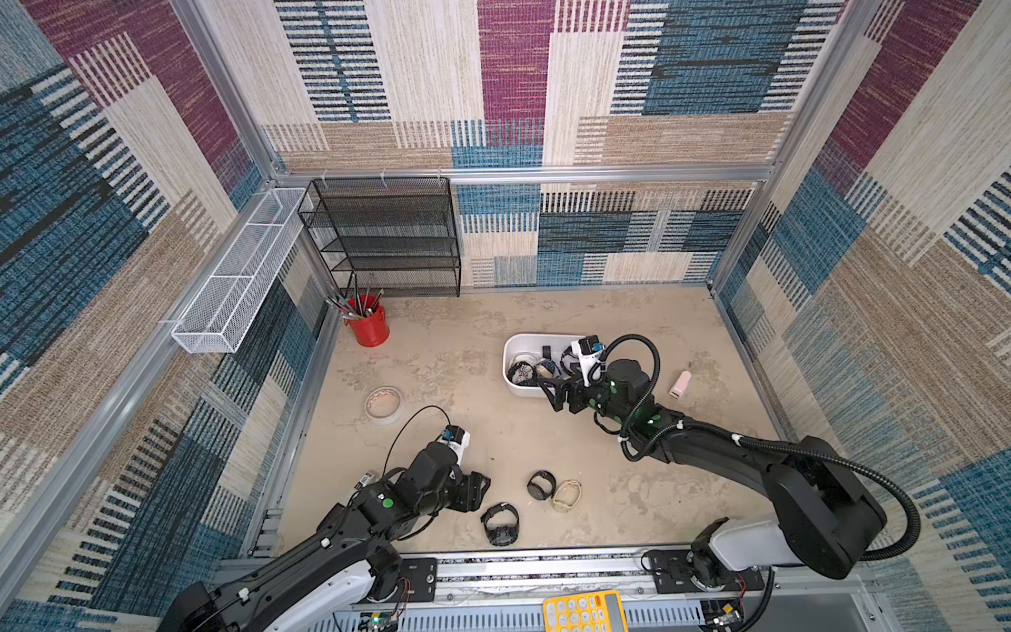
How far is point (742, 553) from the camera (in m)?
0.60
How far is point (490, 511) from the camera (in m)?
0.81
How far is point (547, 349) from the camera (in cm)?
106.2
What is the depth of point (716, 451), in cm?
54.7
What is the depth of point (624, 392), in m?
0.67
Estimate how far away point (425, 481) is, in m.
0.62
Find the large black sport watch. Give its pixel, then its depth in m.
(521, 372), 1.023 m
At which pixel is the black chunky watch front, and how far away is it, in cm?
(502, 534), 76.2 cm
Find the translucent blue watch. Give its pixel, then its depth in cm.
(545, 369), 98.1 cm
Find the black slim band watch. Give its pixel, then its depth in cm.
(542, 485), 86.2 cm
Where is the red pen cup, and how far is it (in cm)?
(372, 330), 110.0 cm
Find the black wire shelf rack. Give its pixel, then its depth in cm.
(395, 236), 111.8 cm
